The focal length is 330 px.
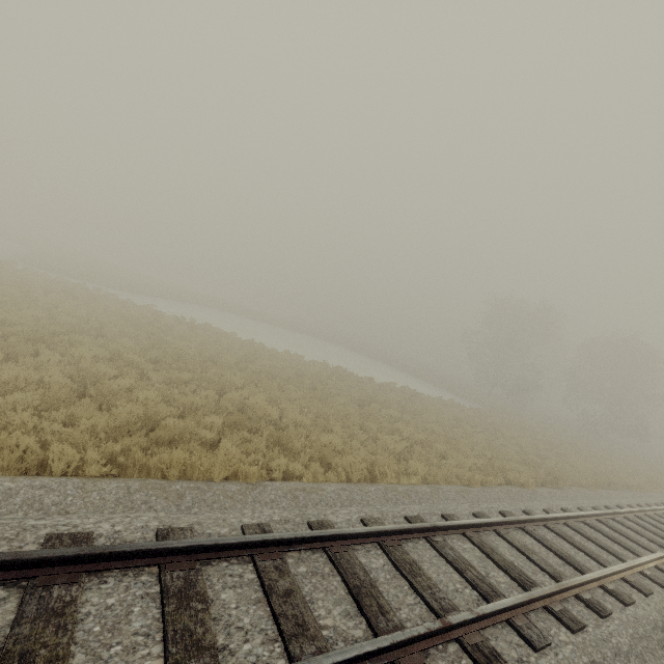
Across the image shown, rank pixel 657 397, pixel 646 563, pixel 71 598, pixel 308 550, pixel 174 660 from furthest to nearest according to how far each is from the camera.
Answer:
pixel 657 397, pixel 646 563, pixel 308 550, pixel 71 598, pixel 174 660

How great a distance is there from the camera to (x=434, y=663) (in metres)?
3.60

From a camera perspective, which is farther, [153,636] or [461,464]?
[461,464]

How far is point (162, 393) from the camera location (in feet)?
29.8

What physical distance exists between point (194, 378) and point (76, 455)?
5858mm

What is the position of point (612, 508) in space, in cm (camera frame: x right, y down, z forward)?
(954, 601, 1128)

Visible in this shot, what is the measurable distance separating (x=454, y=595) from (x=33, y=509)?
5645 mm

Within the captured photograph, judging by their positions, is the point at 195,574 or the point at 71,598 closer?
the point at 71,598

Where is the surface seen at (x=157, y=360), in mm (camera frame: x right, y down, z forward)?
(-6681, 1090, 12688)

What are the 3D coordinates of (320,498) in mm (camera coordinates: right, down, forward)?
(-227, 3170, 6320)

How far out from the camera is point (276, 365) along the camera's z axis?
1762 cm

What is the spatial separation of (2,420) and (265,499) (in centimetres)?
451

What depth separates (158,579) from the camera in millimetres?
3496

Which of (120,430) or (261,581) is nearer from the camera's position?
(261,581)

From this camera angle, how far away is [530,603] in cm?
496

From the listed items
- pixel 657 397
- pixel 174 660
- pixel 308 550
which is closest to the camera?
pixel 174 660

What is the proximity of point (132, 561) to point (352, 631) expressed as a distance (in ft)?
8.17

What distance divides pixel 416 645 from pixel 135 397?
25.0 feet

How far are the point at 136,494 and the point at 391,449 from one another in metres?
7.77

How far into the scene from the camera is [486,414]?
2684 centimetres

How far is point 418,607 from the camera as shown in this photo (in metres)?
4.29
